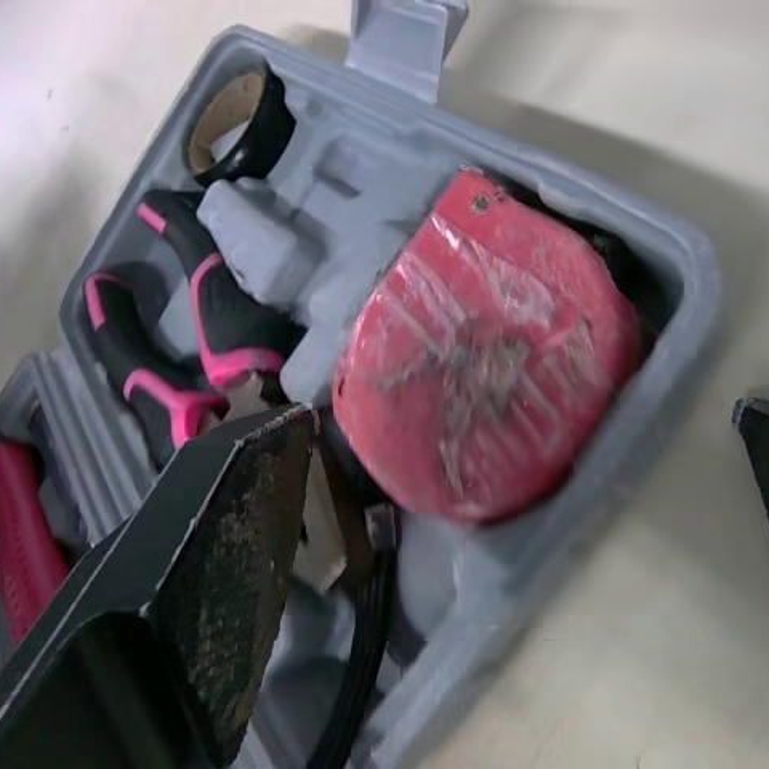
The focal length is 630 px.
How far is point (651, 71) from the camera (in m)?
0.111
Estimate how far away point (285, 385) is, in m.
0.138
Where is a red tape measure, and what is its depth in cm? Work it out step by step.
Position in the image: (481, 361)
Endpoints: (391, 497), (572, 229)
Size in pixels = √((572 − 391)² + (497 − 229)²) = 323 px
Actual size ≈ 5.4 cm
Depth = focal length × actual size / size in pixels = 630 × 5.4 / 323 = 10.5 cm
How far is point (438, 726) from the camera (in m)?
0.101
